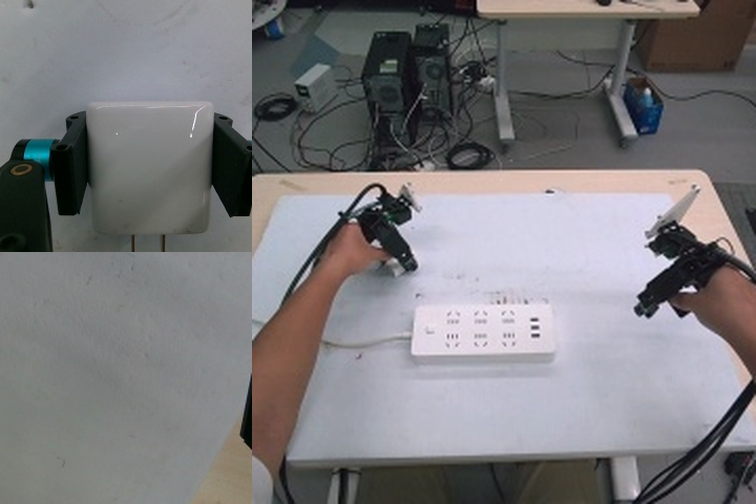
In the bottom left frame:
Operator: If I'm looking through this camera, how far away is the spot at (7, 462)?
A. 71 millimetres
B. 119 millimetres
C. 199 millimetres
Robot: C. 199 millimetres
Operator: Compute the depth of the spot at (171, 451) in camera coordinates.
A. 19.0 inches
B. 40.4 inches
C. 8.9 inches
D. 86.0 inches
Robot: C. 8.9 inches
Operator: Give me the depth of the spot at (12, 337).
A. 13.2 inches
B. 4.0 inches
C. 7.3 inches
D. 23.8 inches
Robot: C. 7.3 inches
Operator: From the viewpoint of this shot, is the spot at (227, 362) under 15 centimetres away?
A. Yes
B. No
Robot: B. No
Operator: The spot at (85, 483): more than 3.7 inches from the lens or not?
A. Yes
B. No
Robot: A. Yes
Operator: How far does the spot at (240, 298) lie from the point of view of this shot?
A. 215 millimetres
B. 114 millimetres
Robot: A. 215 millimetres
